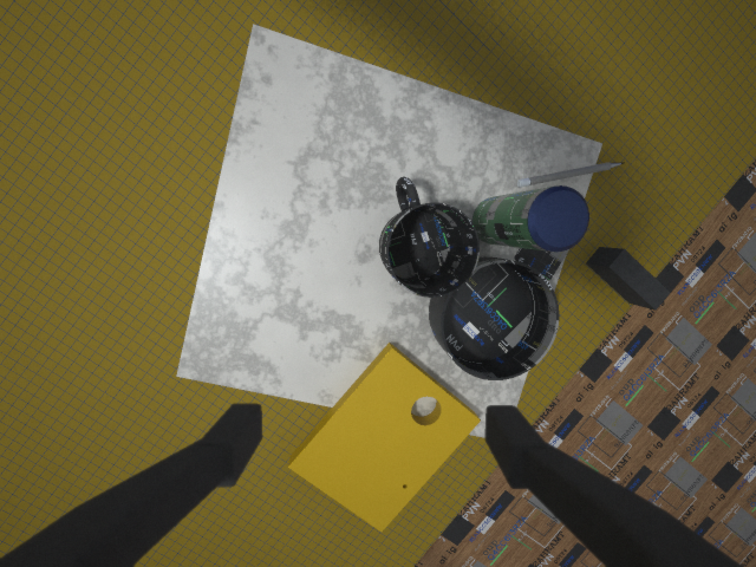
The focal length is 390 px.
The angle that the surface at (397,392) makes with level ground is 0 deg.
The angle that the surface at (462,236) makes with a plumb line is 2 deg.
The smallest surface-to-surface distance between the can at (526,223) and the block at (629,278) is 4.0 inches.
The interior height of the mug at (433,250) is 3.2 inches.
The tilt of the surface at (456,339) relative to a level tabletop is 0 deg.
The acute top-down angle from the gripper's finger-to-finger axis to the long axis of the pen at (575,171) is 12 deg.
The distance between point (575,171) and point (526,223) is 6.9 inches.
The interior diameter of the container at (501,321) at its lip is 4.8 inches.
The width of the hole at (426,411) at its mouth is 1.4 inches.
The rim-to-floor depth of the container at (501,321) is 2.0 inches.
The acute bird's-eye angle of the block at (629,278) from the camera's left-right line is 39 deg.
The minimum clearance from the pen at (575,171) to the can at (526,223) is 0.8 inches.
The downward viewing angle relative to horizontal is 79 deg.
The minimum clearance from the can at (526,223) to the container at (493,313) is 0.5 inches.
